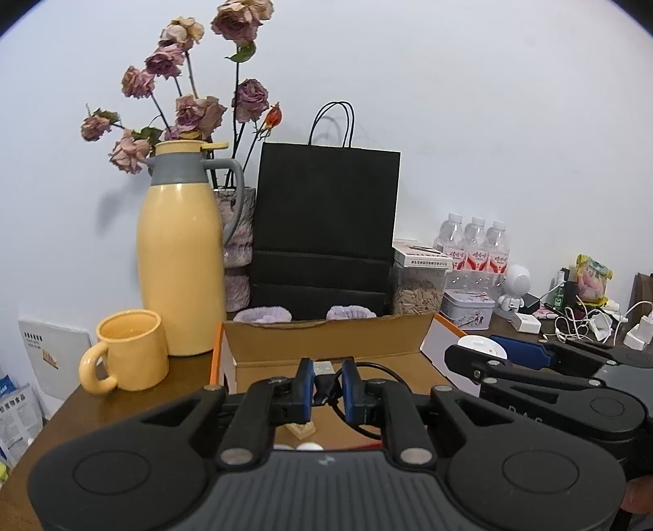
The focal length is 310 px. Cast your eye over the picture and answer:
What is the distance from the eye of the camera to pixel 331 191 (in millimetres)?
536

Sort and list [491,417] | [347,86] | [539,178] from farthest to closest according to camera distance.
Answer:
[539,178], [347,86], [491,417]

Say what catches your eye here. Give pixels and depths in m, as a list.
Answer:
- plain white wall (471, 121): 0.601 m

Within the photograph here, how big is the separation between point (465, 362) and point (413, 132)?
57.0 cm

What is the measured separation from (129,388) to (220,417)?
1.100ft

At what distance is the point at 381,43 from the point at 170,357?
0.750 meters

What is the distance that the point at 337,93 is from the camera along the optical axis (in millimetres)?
585

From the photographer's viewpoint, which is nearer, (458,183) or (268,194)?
(268,194)

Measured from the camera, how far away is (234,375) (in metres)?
0.367

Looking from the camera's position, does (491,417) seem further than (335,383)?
No

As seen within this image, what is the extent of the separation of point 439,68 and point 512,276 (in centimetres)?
52.4

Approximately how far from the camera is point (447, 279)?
62.2 cm

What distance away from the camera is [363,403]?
0.311 feet

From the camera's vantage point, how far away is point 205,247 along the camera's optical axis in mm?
406

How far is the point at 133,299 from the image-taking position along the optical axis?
0.675 m

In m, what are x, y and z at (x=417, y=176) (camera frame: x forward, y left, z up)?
(0.634, -0.200, 0.198)

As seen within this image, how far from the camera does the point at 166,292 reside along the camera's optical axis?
1.255 ft

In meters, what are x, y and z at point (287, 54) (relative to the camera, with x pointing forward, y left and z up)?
(0.554, 0.085, 0.471)
